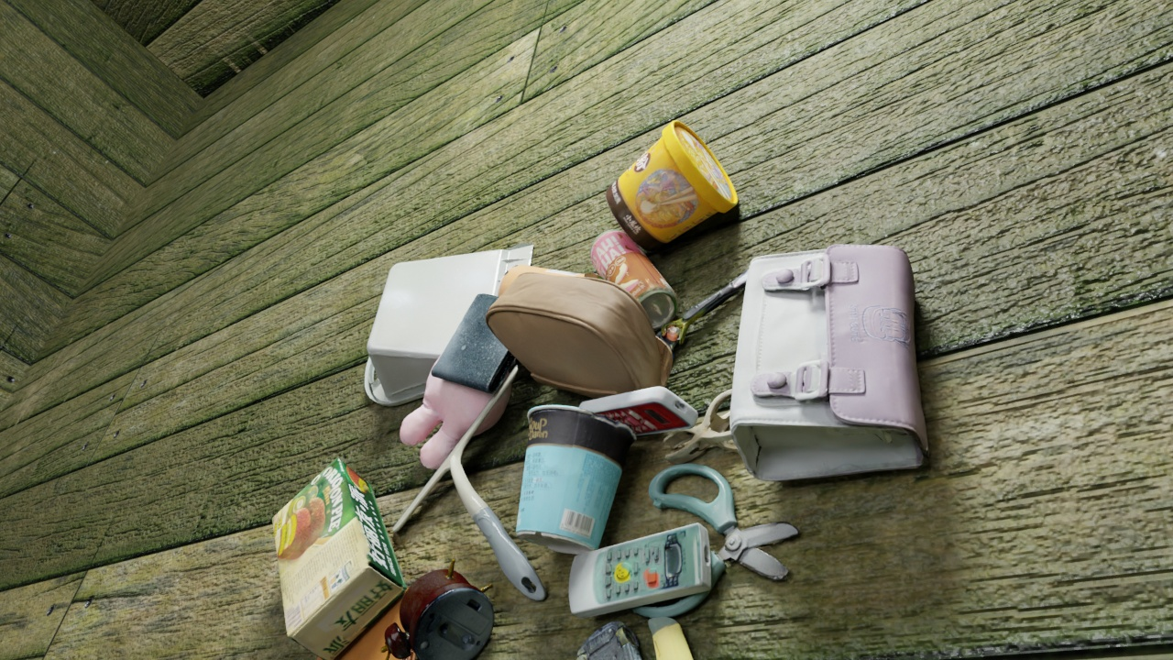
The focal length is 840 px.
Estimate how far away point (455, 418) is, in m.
0.99
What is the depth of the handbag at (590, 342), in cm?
88.2
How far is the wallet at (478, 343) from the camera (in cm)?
98.7
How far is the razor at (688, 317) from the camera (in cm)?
88.5
